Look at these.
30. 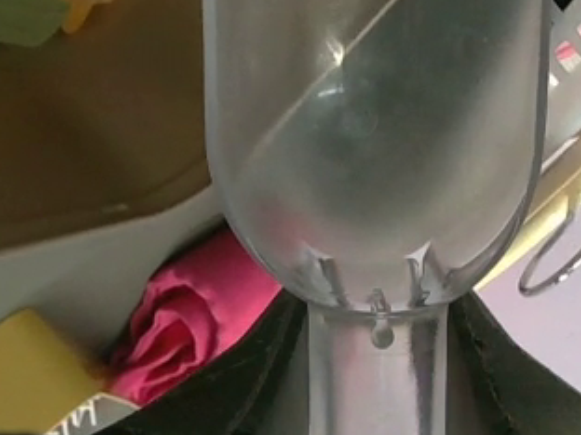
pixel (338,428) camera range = 13 cm
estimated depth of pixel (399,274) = 13 cm
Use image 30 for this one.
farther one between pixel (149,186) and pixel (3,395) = pixel (3,395)
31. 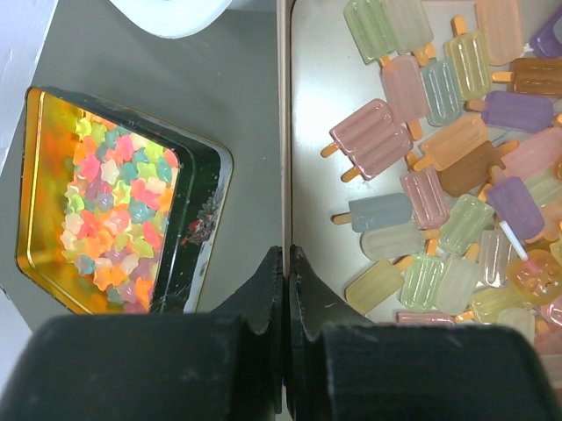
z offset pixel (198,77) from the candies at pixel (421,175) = 11 cm
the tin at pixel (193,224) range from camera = 24 cm
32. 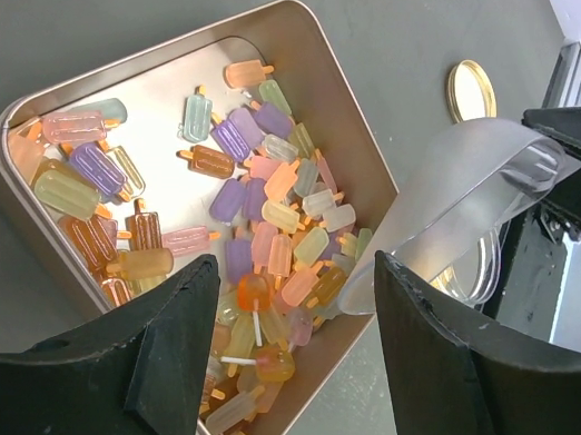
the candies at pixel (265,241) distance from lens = 27 cm
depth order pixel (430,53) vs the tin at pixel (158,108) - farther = pixel (430,53)
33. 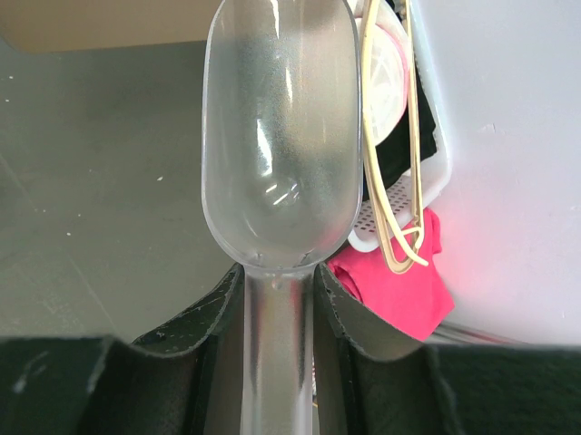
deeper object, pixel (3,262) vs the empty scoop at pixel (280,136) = pixel (3,262)
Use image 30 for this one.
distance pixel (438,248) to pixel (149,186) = 7 cm
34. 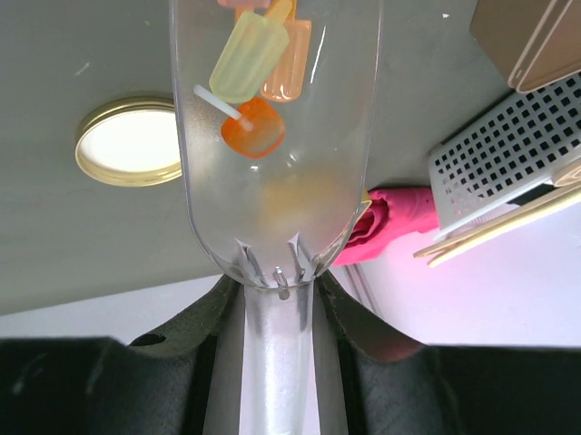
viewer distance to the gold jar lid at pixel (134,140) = 24 cm
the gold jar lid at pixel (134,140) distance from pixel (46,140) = 5 cm
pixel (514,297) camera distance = 59 cm
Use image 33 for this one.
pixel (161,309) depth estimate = 40 cm
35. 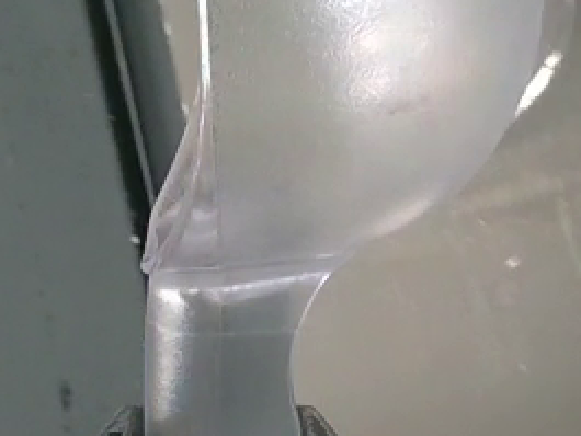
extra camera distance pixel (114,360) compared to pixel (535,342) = 9 cm
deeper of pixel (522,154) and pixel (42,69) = pixel (42,69)
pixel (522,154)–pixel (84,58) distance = 21 cm
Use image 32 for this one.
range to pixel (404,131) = 39 cm
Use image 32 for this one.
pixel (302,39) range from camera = 26 cm
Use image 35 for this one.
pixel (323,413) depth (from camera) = 35 cm
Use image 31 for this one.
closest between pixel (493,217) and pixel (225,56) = pixel (493,217)
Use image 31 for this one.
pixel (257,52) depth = 23 cm
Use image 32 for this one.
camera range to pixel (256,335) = 25 cm
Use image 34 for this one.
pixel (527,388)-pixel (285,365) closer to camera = pixel (527,388)
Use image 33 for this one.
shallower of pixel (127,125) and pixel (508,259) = pixel (127,125)
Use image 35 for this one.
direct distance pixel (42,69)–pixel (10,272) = 10 cm
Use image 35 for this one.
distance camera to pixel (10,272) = 43 cm
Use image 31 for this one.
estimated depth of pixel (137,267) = 30 cm
